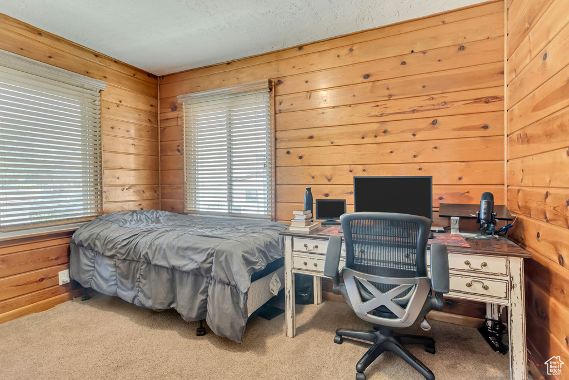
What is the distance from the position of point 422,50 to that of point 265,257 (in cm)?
206

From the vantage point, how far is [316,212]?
243 cm

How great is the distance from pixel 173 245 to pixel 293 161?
4.43 feet

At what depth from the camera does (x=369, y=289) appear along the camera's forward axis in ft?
4.80

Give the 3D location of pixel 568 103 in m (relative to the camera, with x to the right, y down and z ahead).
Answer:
(1.22, -0.37, 1.21)

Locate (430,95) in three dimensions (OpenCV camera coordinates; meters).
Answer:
(1.17, -0.76, 2.26)

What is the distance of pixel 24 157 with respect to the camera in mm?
2381

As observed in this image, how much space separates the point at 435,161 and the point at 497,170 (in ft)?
1.36

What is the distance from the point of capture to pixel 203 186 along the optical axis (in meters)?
3.27

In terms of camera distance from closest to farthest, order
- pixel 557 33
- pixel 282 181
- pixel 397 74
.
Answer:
1. pixel 557 33
2. pixel 397 74
3. pixel 282 181

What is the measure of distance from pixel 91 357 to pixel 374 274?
5.97ft

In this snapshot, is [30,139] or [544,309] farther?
[30,139]

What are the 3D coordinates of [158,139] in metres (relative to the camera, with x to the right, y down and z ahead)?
(-1.60, -0.63, 3.58)

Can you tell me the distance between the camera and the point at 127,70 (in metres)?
3.20

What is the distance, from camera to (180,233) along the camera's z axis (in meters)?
2.23

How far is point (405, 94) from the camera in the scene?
91.8 inches

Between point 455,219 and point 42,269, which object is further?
point 42,269

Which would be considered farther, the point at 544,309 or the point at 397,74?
the point at 397,74

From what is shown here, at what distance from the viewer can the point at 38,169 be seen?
96.9 inches

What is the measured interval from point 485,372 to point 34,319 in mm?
3257

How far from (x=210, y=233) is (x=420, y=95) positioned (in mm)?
2014

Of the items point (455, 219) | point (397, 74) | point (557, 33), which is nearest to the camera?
point (557, 33)

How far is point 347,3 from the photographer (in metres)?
2.12
